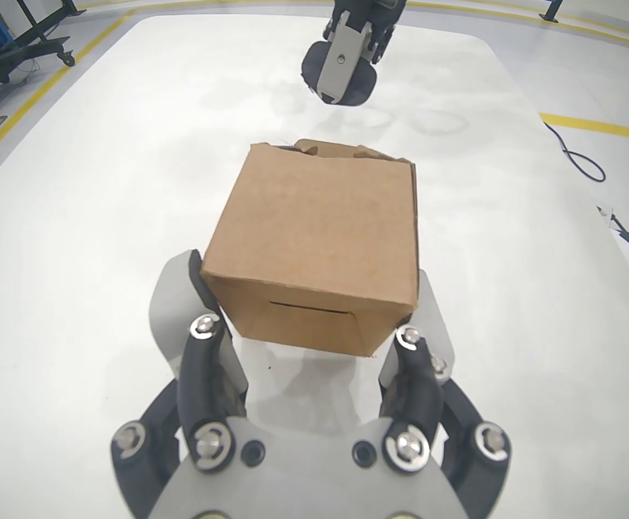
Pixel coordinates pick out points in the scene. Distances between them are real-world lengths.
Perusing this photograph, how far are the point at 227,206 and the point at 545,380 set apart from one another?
0.689 feet

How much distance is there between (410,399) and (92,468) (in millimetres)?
168

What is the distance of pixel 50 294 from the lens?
0.562 ft

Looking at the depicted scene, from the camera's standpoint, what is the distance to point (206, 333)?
0.261 ft

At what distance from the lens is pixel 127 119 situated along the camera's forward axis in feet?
0.907

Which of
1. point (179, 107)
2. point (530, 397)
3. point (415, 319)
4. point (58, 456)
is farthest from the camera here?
point (179, 107)

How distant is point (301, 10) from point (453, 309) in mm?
2772

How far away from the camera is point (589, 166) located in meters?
1.159

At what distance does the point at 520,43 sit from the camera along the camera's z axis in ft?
5.931

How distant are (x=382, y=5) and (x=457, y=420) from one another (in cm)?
23.4

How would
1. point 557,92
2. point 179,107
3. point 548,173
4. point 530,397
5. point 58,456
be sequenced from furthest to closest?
point 557,92
point 179,107
point 548,173
point 530,397
point 58,456

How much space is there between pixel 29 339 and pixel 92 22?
3.459 metres

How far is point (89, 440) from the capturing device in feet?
0.419

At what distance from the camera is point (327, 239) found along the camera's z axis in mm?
96

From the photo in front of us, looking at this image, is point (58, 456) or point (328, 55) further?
point (328, 55)

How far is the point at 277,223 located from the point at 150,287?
13.1cm

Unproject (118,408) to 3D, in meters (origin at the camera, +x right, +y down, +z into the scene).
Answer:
(-0.111, 0.084, 0.137)

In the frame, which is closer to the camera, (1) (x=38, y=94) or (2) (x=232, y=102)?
(2) (x=232, y=102)

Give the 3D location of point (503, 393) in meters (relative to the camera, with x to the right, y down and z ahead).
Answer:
(0.115, 0.081, 0.149)

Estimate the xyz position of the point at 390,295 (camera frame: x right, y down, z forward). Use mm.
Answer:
(25, 12, 86)

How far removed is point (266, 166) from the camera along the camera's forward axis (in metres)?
0.119

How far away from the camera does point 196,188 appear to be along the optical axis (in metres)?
0.226
